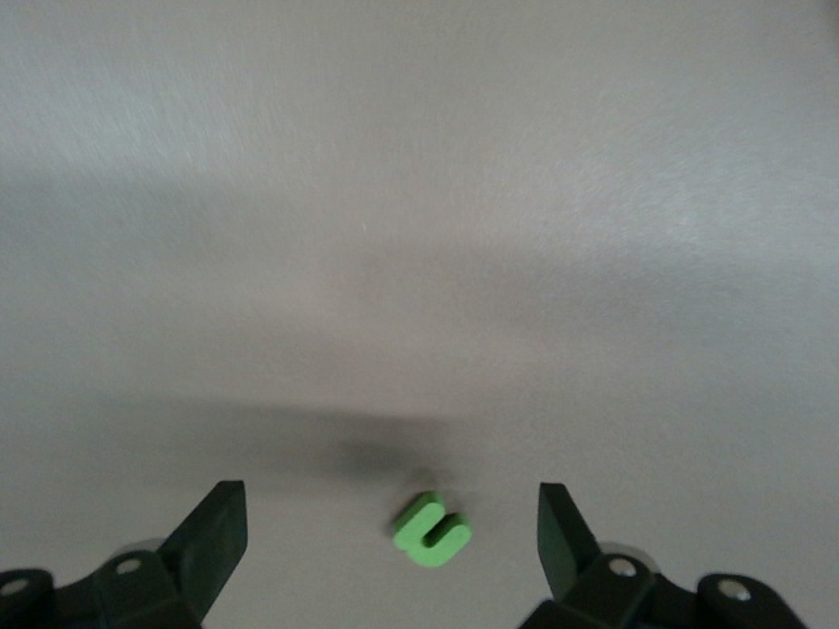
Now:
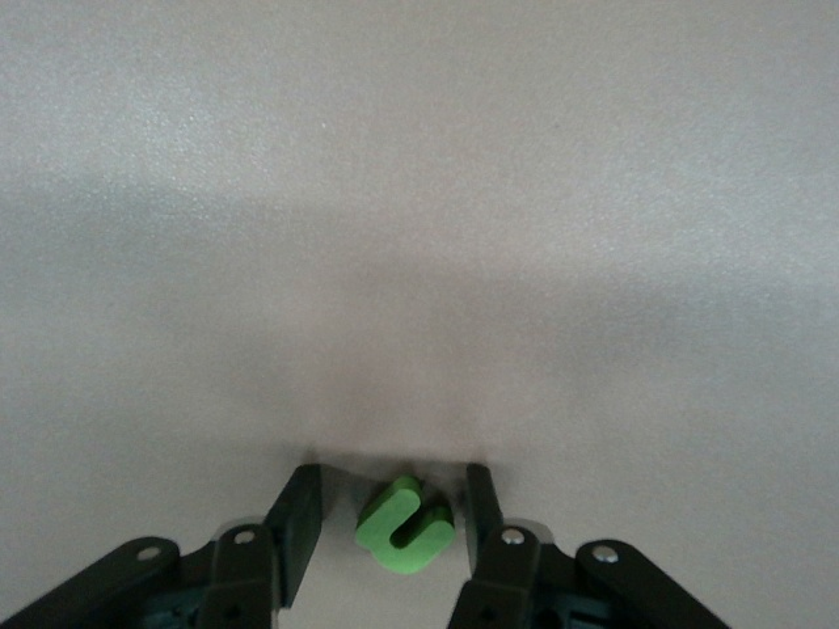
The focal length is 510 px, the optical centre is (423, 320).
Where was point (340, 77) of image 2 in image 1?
[376, 188]
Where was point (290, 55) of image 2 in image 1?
[336, 171]
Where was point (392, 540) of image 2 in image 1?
[423, 542]
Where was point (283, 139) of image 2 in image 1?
[332, 236]
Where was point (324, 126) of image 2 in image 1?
[364, 225]
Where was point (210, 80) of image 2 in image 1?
[272, 191]
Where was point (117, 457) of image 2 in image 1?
[198, 487]
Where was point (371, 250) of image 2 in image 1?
[402, 320]
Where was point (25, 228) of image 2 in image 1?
[121, 309]
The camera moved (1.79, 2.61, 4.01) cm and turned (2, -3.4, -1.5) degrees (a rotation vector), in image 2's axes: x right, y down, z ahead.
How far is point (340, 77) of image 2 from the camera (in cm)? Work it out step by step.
Match in image 1: (376, 188)
Lens distortion: small
Without the rotation = (376, 188) rotated by (-2, 3.4, 1.5) degrees = (410, 206)
Parallax in y = 206 − 77 = 129 px
Pixels from centre = 206 − 320 = -114 px
Depth = (focal length × move down − pixels from centre × move ahead) / parallax = (510 × 2.61 − (-114) × 4.01) / 129 = (1331.1 − (-457.14)) / 129 = 1788.24 / 129 = 13.9 cm
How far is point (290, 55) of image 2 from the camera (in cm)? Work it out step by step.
Match in image 1: (336, 171)
Lens distortion: small
Without the rotation = (336, 171) rotated by (-2, 3.4, 1.5) degrees = (371, 189)
Parallax in y = 189 − 55 = 134 px
Pixels from centre = 189 − 320 = -131 px
Depth = (focal length × move down − pixels from centre × move ahead) / parallax = (510 × 2.61 − (-131) × 4.01) / 134 = (1331.1 − (-525.31)) / 134 = 1856.41 / 134 = 13.9 cm
